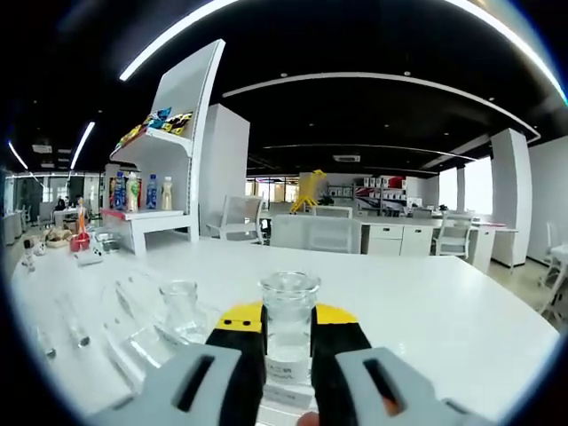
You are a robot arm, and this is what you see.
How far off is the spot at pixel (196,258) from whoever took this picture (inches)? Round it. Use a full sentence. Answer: From where the picture was taken, the spot at pixel (196,258) is about 26 in away.
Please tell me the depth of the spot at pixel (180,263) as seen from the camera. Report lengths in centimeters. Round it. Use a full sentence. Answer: The spot at pixel (180,263) lies at roughly 59 cm from the camera.
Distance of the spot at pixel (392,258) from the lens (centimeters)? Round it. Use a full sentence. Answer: The spot at pixel (392,258) lies at roughly 71 cm from the camera.
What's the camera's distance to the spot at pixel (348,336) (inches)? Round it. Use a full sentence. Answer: The z-distance from the camera to the spot at pixel (348,336) is 3 in.
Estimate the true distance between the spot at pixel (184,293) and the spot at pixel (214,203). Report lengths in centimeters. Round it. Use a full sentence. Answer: The real-world distance between the spot at pixel (184,293) and the spot at pixel (214,203) is approximately 281 cm.
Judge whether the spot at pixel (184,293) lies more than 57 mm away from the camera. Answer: Yes
